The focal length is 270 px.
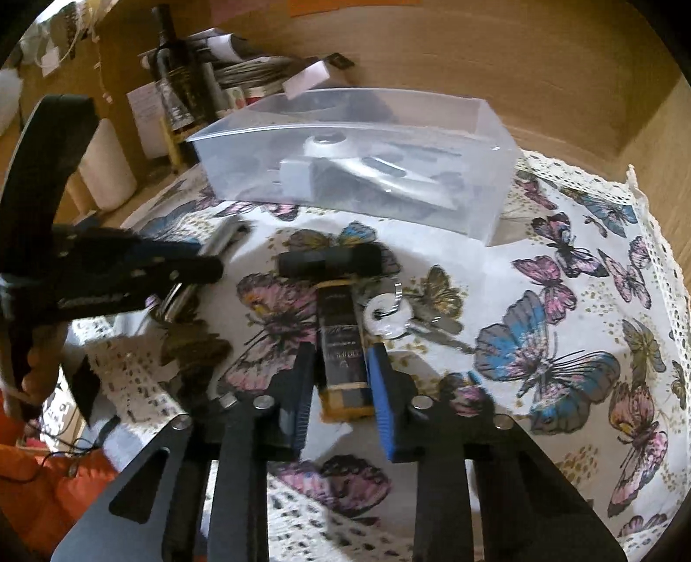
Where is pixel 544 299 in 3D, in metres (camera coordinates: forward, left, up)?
(0.140, -0.129, -0.011)

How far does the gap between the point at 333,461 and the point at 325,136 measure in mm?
183

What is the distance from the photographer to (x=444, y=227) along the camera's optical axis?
7.29 inches

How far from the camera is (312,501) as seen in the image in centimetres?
8.2

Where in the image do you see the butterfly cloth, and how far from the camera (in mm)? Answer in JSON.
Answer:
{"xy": [564, 337], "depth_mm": 120}

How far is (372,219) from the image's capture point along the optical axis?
0.199 m

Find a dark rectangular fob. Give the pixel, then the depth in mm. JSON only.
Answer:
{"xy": [341, 341], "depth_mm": 121}

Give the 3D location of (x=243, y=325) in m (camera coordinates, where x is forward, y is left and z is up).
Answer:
(0.147, 0.059, -0.025)

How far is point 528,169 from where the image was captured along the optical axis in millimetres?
248

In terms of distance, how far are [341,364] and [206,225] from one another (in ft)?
0.602

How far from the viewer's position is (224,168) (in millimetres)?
207

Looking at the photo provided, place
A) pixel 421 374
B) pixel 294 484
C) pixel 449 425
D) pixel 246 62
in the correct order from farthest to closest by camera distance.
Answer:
pixel 246 62 → pixel 421 374 → pixel 294 484 → pixel 449 425

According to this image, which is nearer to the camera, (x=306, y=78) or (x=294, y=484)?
(x=294, y=484)

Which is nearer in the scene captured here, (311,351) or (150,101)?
(311,351)

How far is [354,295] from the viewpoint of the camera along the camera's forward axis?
14.2 centimetres

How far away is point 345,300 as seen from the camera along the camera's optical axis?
0.452ft

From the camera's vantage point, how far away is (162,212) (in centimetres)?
24.3

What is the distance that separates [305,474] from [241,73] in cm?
42.6

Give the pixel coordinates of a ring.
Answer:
[390,311]

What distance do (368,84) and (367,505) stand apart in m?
0.467
